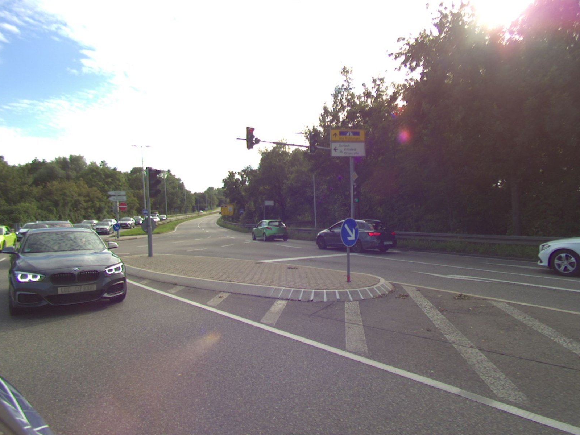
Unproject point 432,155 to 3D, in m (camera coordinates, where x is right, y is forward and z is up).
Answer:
(8.31, 20.87, 3.50)

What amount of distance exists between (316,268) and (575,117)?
1081 centimetres

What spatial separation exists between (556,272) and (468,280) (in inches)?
116

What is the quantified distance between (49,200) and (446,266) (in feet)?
232

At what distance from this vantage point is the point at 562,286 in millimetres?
7341

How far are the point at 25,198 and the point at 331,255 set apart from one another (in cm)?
6114

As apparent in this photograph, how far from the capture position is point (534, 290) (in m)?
7.56

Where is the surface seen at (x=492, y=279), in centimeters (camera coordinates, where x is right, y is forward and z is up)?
(465, 818, -138)

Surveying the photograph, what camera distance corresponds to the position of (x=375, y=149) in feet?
77.6

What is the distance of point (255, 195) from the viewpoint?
142ft

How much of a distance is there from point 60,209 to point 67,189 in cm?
560

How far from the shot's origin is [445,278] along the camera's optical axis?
858cm

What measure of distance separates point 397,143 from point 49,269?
65.3 ft

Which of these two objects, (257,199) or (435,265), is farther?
(257,199)

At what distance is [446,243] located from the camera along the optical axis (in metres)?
15.5

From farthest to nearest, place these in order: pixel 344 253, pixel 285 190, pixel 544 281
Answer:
pixel 285 190, pixel 344 253, pixel 544 281

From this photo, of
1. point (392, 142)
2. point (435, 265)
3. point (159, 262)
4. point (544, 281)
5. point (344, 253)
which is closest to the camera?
point (544, 281)

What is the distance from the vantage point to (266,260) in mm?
13379

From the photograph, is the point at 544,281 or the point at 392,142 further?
the point at 392,142

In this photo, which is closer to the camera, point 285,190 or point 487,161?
point 487,161

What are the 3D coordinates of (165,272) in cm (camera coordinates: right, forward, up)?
(-332, 979, -143)

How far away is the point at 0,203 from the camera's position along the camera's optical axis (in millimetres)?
53620

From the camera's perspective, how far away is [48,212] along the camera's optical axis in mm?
60958
